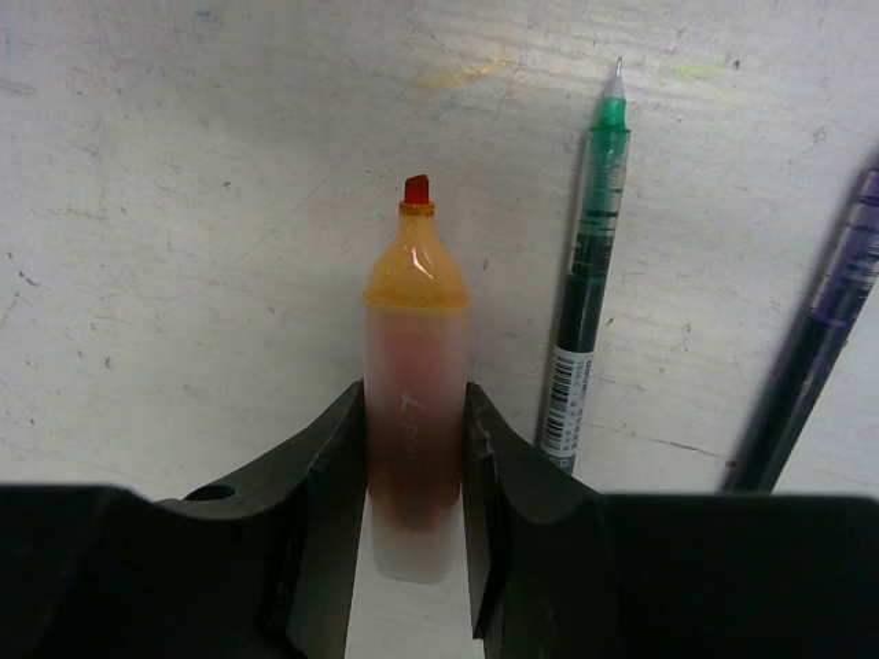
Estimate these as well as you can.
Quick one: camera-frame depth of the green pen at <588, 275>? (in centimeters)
12.5cm
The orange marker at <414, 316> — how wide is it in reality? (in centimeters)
2.4cm
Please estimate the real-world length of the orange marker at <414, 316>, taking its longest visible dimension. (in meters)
0.103m
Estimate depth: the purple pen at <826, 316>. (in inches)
4.8in
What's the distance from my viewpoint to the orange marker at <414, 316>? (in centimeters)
11.8cm
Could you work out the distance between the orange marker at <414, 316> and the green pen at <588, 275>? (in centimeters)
4.2cm
